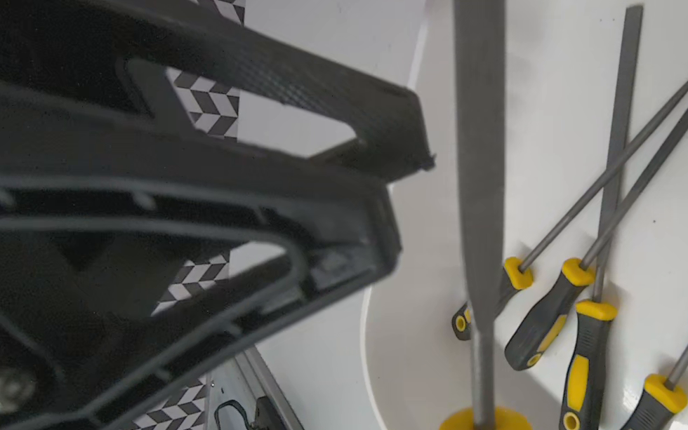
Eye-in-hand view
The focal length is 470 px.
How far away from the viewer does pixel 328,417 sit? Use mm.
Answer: 429 millimetres
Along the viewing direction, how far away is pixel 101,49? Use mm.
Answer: 105 millimetres
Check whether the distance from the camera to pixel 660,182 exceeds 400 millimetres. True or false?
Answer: False
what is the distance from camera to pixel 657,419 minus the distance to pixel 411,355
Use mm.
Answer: -86 millimetres
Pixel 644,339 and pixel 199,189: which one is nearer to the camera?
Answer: Pixel 199,189
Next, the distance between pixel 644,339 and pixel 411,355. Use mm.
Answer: 118 millimetres
